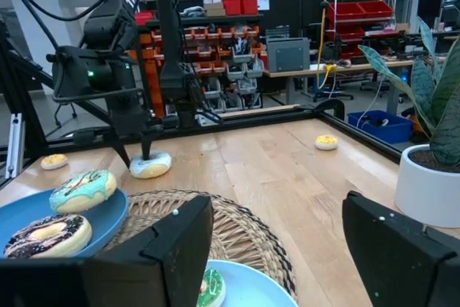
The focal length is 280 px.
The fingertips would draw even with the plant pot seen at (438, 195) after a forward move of 19.5 cm.
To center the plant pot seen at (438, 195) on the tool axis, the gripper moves 21.2 cm right and 10.4 cm down.
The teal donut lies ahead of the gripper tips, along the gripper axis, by 22.7 cm.
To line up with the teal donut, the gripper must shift left.
